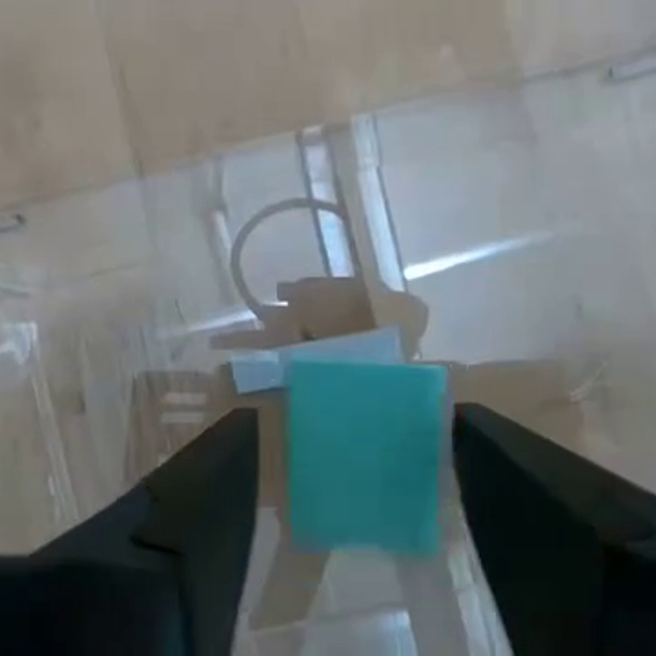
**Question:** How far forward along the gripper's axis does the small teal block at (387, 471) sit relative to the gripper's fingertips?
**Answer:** Around 12 millimeters.

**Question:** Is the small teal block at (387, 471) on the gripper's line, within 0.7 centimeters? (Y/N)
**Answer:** N.

